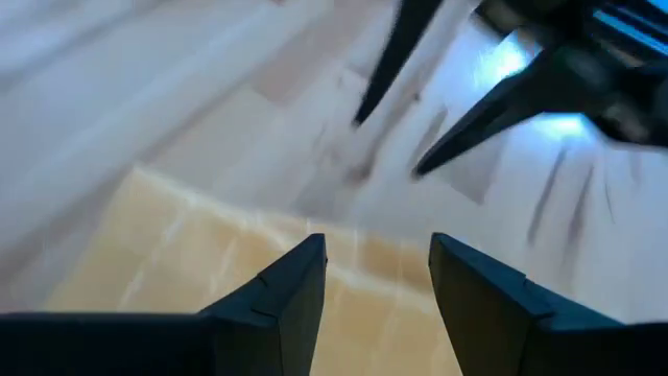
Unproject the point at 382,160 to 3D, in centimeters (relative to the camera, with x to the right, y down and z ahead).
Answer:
(3.7, -2.5, 27.7)

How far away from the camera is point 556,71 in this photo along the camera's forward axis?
13.7 cm

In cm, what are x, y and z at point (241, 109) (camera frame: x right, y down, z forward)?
(-7.6, -6.5, 27.0)

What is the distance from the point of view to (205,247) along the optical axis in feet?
0.699

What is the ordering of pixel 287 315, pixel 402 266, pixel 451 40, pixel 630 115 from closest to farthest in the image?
pixel 287 315 < pixel 630 115 < pixel 402 266 < pixel 451 40

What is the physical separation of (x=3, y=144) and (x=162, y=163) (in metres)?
0.095

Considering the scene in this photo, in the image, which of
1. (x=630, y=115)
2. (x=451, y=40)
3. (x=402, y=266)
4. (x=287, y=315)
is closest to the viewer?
(x=287, y=315)

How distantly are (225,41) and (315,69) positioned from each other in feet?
0.277

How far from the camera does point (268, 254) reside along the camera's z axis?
8.66 inches

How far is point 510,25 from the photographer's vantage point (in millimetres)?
150

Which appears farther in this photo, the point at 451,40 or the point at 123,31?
the point at 451,40

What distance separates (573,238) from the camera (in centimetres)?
28.0

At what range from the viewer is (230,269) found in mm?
210

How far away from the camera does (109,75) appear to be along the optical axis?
0.847 feet

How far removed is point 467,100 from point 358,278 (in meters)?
0.215

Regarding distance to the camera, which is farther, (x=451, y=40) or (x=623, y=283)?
(x=451, y=40)

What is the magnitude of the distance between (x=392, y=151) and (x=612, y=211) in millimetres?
210

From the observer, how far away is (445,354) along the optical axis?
21.4cm

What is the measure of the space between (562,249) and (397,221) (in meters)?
0.142

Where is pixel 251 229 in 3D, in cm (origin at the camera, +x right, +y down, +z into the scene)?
(-5.7, 2.6, 22.5)

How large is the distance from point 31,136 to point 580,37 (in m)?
0.316

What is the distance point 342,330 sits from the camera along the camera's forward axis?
20.7 cm

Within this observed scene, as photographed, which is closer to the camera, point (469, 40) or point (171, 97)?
point (171, 97)
